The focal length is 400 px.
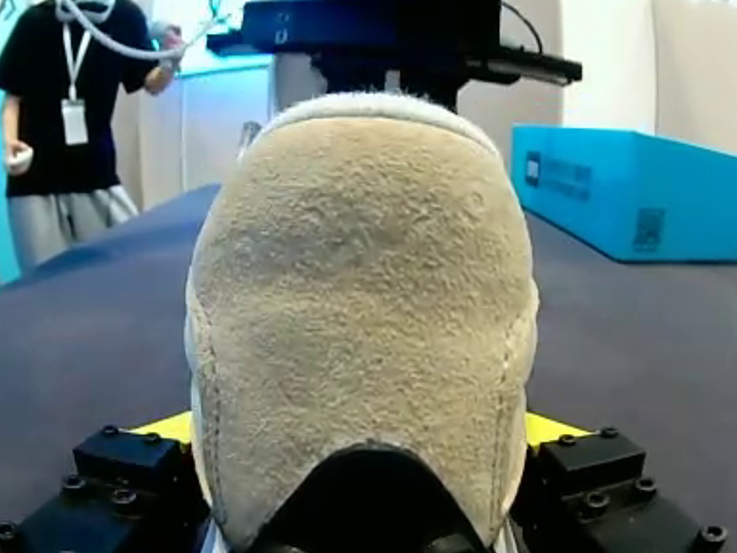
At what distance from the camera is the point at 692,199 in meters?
0.347

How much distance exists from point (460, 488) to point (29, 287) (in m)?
0.405

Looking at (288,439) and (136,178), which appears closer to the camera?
(288,439)

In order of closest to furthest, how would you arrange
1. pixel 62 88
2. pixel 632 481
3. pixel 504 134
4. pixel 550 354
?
pixel 632 481
pixel 550 354
pixel 62 88
pixel 504 134

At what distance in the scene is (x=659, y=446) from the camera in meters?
0.134

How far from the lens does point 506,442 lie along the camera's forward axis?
0.075 m

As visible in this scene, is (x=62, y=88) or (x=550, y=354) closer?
(x=550, y=354)

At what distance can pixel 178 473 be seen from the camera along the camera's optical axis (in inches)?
3.06

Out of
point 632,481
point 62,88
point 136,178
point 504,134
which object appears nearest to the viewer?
point 632,481

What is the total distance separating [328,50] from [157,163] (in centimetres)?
212.4

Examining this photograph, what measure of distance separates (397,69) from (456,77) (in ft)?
0.067

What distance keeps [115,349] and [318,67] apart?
0.653 ft

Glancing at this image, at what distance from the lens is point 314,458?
0.068 meters

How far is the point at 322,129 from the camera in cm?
7.3

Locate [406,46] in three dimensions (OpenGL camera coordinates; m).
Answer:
(0.013, 0.073, -0.114)

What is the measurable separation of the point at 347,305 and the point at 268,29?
0.332ft

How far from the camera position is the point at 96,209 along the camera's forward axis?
98.1 centimetres

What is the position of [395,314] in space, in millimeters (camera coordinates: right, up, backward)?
(5, -7, -72)

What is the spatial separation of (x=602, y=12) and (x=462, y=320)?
2082mm

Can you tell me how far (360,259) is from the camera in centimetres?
7.2

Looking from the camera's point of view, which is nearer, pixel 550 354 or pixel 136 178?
pixel 550 354

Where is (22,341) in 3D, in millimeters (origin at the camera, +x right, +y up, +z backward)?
(-240, -48, -201)

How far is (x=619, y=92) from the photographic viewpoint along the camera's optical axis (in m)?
1.530
